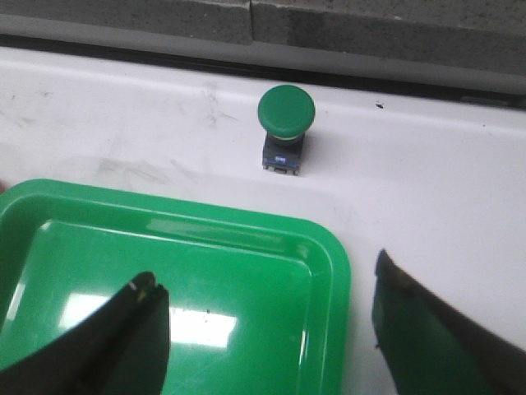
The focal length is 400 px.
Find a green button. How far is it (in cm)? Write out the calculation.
Location: (285, 109)
Endpoints: (267, 92), (305, 130)
Apparent size = √((305 - 267)² + (130 - 92)²) = 54 px
Actual size ≈ 3.6 cm
Depth = focal length · actual size / apparent size = 400 · 3.6 / 54 = 26.7 cm
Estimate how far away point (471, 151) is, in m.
0.330
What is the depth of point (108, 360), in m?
0.078
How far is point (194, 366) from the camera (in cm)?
28.0
